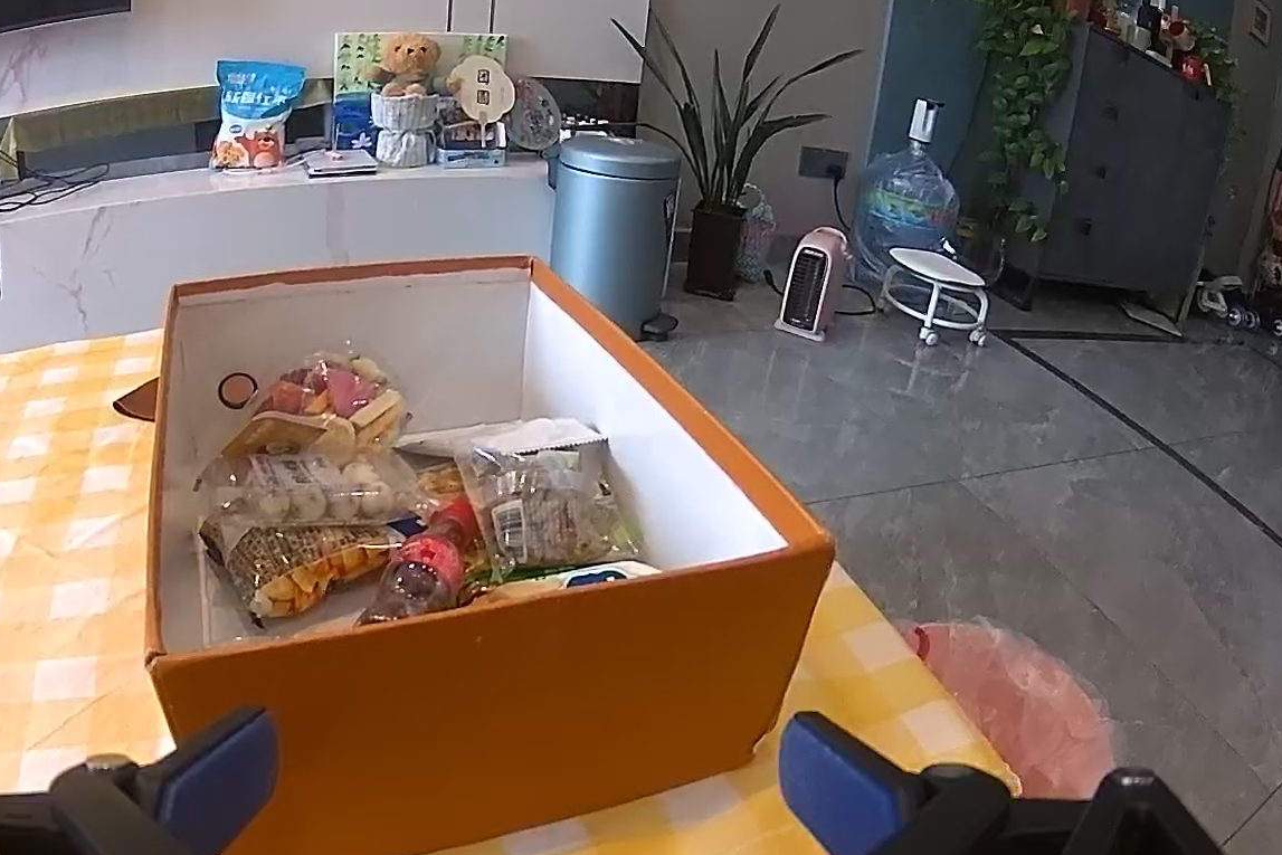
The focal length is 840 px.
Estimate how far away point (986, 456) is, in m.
1.408
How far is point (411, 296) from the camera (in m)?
0.459
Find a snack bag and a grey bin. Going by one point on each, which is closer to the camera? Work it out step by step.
Snack bag: pixel (547, 510), depth ≈ 37.1 cm
Grey bin: pixel (615, 187), depth ≈ 149.3 cm
Compare the depths: 37.1 < 149.3
Closer: snack bag
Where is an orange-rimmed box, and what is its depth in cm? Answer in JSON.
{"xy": [473, 722], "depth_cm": 24.3}
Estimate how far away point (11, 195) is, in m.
1.445
